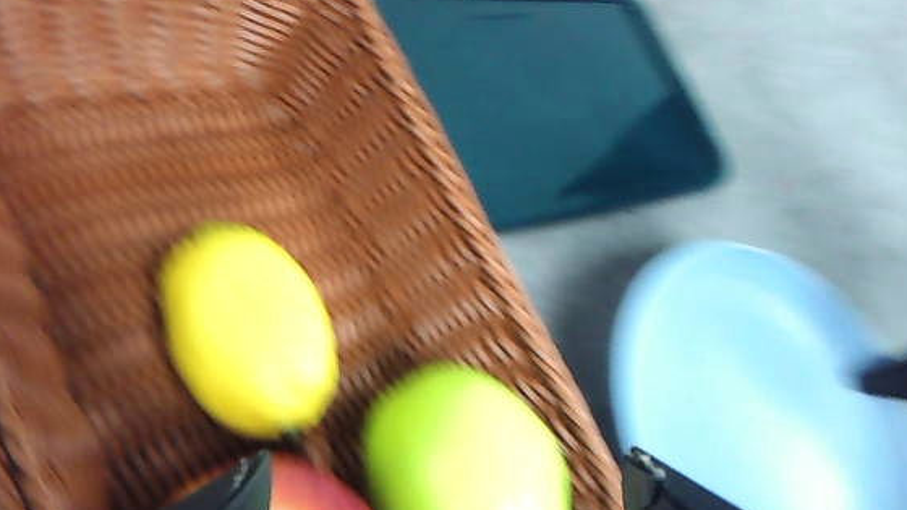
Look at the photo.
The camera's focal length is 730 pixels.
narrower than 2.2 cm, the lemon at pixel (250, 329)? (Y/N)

N

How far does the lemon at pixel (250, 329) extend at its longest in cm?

7.8 cm

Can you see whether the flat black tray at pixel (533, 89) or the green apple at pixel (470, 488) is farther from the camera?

the flat black tray

